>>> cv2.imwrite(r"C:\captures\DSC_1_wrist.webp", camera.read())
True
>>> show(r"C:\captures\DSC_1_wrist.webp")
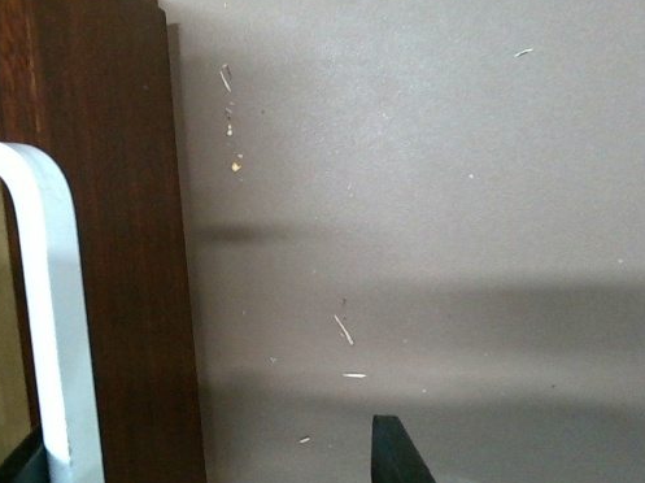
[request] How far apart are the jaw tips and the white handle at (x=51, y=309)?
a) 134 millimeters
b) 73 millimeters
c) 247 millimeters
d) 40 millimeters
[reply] b)
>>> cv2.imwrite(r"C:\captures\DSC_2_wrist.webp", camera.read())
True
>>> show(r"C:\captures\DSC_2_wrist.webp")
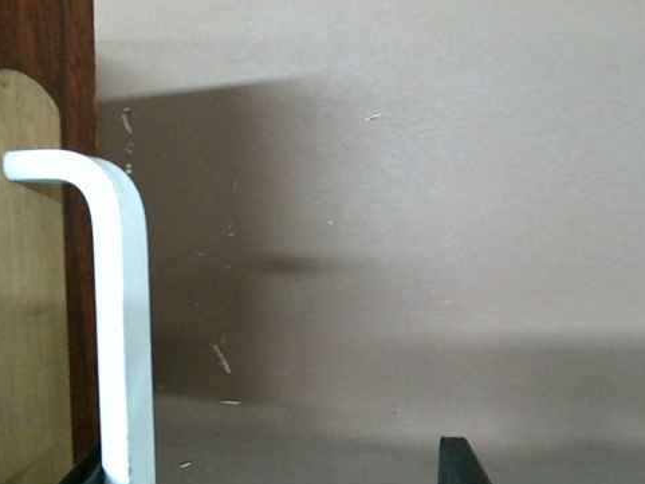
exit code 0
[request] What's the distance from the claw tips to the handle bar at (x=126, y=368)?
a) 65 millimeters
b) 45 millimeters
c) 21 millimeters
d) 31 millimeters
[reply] a)
